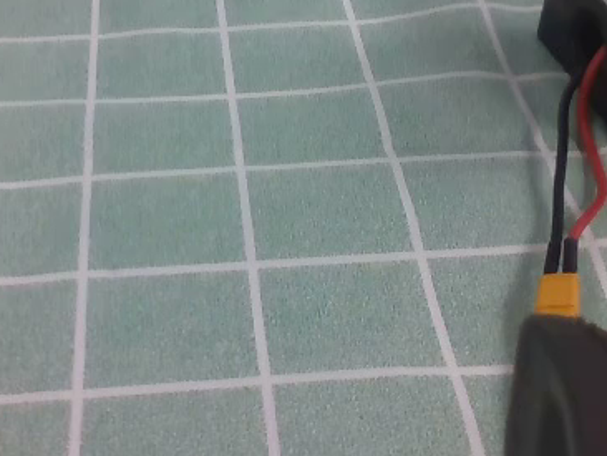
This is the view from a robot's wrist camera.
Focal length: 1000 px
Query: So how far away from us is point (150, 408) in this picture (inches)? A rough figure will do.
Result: roughly 10 inches
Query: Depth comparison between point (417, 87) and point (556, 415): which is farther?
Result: point (417, 87)
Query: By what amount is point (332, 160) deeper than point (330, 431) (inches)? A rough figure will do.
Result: roughly 3 inches
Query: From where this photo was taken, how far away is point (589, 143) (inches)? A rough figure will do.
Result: roughly 13 inches
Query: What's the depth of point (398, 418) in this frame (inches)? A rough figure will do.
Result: roughly 10 inches
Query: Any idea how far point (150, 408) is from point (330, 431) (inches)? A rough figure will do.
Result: roughly 2 inches
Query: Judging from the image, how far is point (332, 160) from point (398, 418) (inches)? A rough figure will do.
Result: roughly 4 inches
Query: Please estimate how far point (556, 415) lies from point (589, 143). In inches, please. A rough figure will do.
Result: roughly 9 inches
